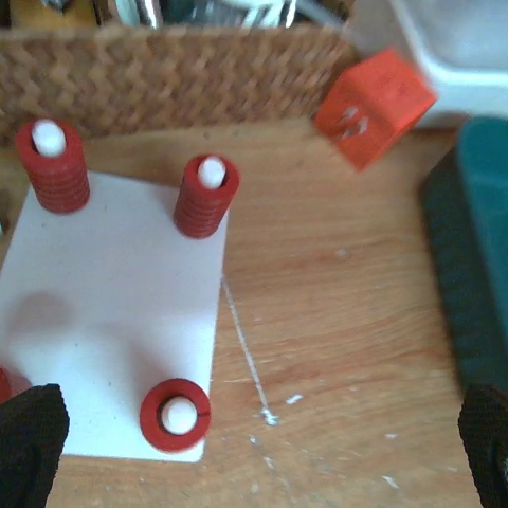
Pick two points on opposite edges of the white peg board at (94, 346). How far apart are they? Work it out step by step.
True span ≈ 15.9 cm
Endpoints: (83, 454), (112, 176)
Span in the image = √((112 - 83)² + (454 - 176)²) = 280 px
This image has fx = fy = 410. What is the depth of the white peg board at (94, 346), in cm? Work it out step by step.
Distance = focal length · true span / span in the image = 410 · 15.9 / 280 = 23.3 cm
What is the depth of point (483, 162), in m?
0.35
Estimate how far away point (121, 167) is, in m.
0.28
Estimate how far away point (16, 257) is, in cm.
22.6
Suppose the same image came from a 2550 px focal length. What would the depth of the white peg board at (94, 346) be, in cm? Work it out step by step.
Distance = focal length · true span / span in the image = 2550 · 15.9 / 280 = 144.8 cm
